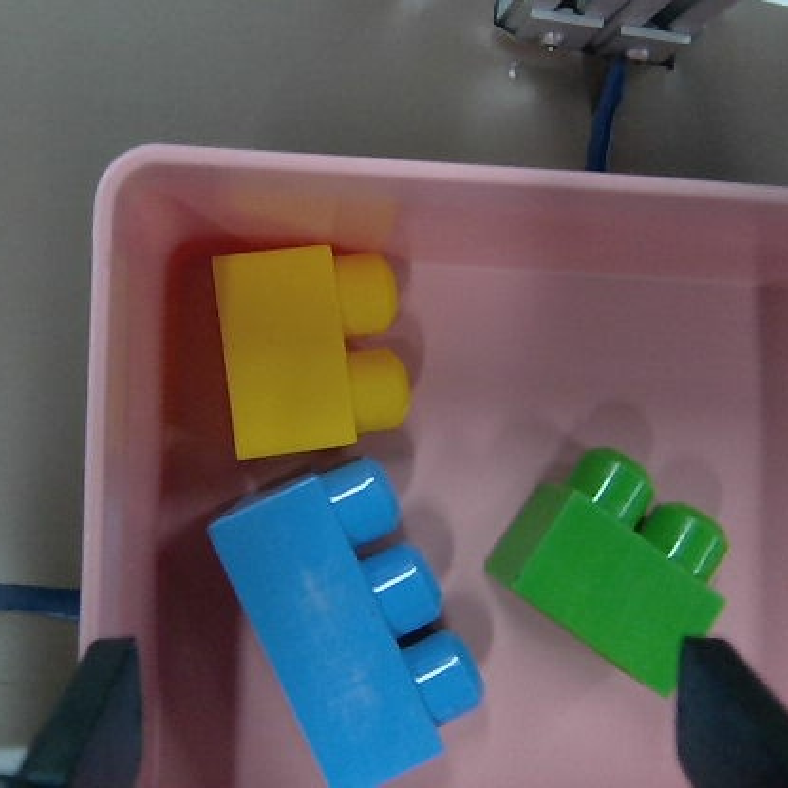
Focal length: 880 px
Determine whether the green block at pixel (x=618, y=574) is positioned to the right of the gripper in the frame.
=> yes
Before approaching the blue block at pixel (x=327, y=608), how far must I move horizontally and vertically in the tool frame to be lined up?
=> left: 0.019 m, down: 0.039 m
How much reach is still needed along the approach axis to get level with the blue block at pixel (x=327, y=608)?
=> about 0.109 m
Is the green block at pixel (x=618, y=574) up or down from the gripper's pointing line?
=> down
